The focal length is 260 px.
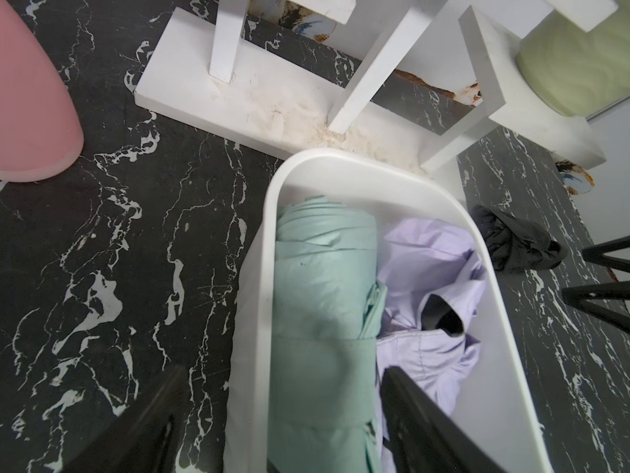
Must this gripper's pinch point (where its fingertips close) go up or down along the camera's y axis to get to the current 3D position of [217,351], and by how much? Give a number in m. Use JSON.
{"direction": "down", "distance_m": 0.042}

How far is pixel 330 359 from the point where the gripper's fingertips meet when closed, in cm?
2.5

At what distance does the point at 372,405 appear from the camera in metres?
0.12

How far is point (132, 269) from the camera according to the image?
0.670 ft

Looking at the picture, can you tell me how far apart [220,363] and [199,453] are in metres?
0.06

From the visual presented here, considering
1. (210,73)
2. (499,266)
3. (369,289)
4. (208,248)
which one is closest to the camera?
(369,289)

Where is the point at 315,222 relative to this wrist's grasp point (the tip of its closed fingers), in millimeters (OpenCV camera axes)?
(11, -55, 33)

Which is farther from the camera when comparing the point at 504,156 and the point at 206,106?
the point at 504,156

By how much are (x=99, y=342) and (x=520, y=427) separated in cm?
27.3

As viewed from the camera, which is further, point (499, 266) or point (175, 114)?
point (499, 266)

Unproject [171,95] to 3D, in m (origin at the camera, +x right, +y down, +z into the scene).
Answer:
(-0.151, -0.138, 0.258)

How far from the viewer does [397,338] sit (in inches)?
6.49

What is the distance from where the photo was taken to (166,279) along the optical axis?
0.703 ft

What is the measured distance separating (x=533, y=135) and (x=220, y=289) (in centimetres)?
32.6

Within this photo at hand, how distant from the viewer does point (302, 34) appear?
45.4 cm

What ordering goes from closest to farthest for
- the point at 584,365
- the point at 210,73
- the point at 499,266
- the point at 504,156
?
the point at 210,73, the point at 499,266, the point at 584,365, the point at 504,156

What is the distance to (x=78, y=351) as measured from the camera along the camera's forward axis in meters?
0.17

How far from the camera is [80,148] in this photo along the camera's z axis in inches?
8.21

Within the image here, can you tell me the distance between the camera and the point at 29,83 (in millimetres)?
144

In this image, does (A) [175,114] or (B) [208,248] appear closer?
(B) [208,248]

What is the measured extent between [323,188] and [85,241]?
195 mm

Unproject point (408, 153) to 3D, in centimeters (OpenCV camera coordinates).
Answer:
(13.8, -11.8, 41.4)

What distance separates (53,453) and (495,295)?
11.67 inches

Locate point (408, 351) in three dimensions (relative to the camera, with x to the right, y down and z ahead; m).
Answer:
(0.055, 0.064, 0.167)

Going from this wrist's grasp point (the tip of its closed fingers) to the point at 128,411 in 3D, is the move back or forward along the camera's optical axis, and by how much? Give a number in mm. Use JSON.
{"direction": "back", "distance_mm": 27}

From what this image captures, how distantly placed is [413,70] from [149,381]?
2.030 feet

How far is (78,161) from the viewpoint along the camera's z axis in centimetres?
21.0
